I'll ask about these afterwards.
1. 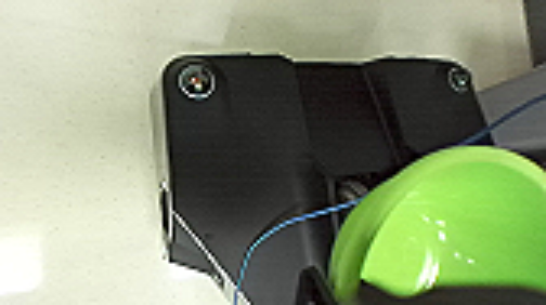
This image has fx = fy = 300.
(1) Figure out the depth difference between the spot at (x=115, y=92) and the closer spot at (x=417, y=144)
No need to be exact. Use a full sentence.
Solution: The spot at (x=115, y=92) is farther from the camera than the spot at (x=417, y=144) by 150 millimetres.
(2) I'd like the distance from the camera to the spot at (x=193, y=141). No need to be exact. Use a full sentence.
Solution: The spot at (x=193, y=141) appears at a camera distance of 437 millimetres.
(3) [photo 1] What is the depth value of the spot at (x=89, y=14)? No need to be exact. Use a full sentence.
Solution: The estimated depth of the spot at (x=89, y=14) from the camera is 720 millimetres.
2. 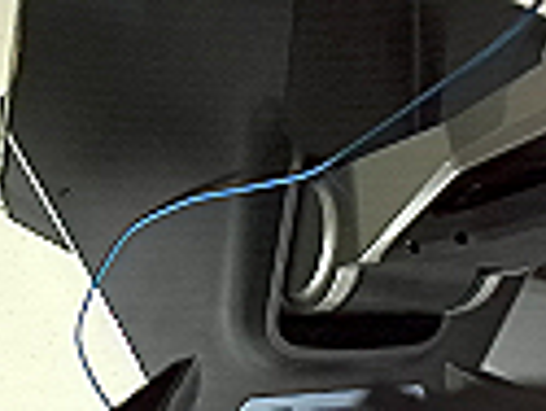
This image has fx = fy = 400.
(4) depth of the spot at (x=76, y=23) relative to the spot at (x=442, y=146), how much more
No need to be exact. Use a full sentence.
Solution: The extra depth of the spot at (x=76, y=23) over the spot at (x=442, y=146) is 69 millimetres.
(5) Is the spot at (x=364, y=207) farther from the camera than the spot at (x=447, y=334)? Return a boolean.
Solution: False
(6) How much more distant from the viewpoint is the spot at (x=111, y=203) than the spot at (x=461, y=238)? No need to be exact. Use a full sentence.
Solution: Seen from the camera, the spot at (x=111, y=203) lies further off than the spot at (x=461, y=238) by about 78 millimetres.
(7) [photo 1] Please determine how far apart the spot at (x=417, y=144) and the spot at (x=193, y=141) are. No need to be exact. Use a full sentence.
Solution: Going straight from the spot at (x=417, y=144) to the spot at (x=193, y=141) covers 410 millimetres.
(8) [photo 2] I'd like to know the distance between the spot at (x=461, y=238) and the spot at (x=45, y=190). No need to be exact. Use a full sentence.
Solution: The distance of the spot at (x=461, y=238) from the spot at (x=45, y=190) is about 292 millimetres.
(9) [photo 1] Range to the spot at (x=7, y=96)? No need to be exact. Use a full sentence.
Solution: Seen from the camera, the spot at (x=7, y=96) lies at a depth of 652 millimetres.
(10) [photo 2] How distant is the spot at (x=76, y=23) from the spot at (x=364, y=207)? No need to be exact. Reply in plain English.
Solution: Straight-line distance, the spot at (x=364, y=207) to the spot at (x=76, y=23): 265 millimetres.
